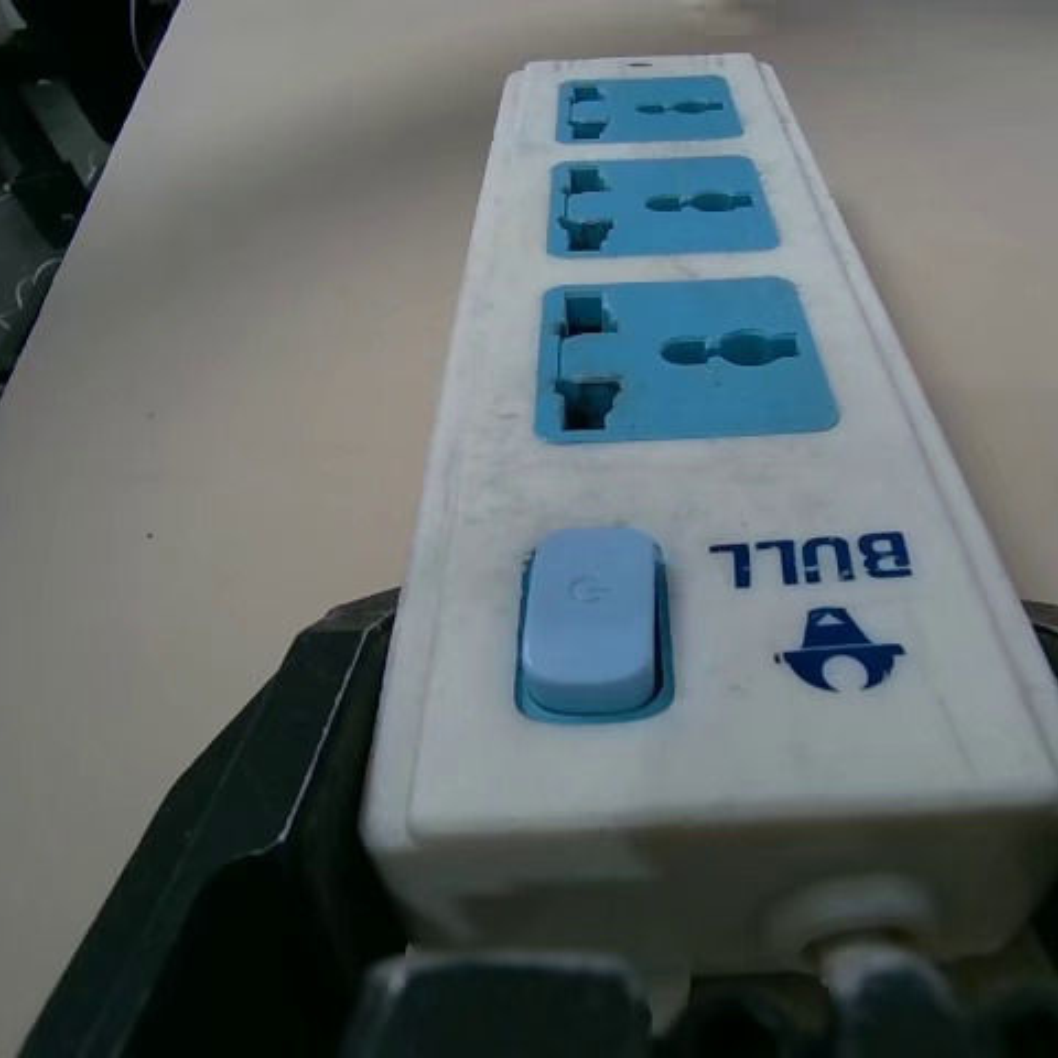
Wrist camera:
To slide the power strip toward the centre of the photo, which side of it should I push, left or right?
right
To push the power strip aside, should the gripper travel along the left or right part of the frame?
right
